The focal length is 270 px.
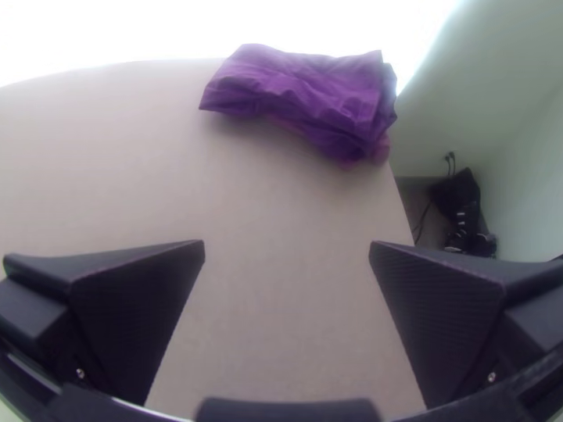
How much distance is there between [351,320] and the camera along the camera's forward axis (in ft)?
0.995

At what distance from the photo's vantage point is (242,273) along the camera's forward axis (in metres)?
0.308

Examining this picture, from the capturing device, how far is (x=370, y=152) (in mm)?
363

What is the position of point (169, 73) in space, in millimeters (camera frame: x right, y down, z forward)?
(-213, -249, 422)

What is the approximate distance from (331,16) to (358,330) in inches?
27.48

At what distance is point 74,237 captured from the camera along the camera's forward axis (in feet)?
0.906

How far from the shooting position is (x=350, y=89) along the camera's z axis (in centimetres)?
34.5

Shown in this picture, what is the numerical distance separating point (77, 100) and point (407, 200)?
1498mm

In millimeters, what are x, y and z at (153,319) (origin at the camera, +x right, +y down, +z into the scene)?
(-39, 35, 72)

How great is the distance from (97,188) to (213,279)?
0.207m

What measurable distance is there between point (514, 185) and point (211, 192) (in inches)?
62.02

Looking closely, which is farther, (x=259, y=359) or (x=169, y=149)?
(x=169, y=149)

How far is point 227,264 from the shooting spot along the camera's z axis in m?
0.309

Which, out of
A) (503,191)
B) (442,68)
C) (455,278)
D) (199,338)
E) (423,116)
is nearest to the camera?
(455,278)

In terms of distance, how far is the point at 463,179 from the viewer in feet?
4.360

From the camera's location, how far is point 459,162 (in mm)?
1256

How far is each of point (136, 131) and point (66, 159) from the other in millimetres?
131

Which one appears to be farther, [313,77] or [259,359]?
[313,77]

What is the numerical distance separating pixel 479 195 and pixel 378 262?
5.617 ft

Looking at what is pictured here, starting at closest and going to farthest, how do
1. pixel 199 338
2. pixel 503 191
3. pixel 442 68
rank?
pixel 199 338 → pixel 442 68 → pixel 503 191

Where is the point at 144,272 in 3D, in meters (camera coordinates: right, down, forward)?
(-0.039, 0.018, 0.068)

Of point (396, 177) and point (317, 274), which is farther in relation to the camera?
point (396, 177)

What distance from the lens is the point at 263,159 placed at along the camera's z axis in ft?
1.235
